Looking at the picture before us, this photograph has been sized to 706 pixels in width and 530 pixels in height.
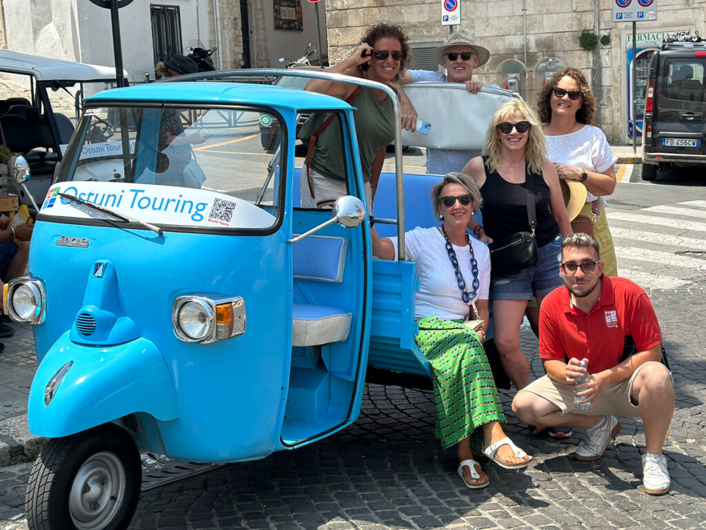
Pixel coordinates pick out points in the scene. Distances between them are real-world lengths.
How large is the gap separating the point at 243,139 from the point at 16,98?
9243 millimetres

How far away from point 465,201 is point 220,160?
4.45ft

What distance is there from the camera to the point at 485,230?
5.42m

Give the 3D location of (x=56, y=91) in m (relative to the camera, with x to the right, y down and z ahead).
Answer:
(-3.72, -2.18, 12.02)

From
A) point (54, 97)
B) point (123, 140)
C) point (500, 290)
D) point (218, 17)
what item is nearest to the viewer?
point (123, 140)

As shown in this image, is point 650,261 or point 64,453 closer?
point 64,453

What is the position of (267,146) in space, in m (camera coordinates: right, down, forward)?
(-0.38, -0.52, 4.24)

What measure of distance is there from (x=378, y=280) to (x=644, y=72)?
61.0ft

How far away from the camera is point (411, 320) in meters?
4.56

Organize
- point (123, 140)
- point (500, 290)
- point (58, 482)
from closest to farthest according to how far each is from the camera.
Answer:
point (58, 482) → point (123, 140) → point (500, 290)

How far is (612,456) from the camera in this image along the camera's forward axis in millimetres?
5004

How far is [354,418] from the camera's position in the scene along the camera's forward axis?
4621 mm

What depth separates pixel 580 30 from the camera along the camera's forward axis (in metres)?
22.0

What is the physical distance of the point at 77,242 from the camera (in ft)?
13.3

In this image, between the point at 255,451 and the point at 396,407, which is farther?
the point at 396,407

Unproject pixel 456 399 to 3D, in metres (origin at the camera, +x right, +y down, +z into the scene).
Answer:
(0.50, 0.65, 4.59)

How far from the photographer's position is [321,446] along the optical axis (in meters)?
5.16

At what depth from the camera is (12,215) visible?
722 centimetres

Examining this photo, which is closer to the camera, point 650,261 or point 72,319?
point 72,319

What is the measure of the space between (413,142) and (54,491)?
346 centimetres

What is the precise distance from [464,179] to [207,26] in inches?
1062

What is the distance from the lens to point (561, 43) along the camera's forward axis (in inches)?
877

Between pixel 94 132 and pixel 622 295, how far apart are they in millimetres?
2680
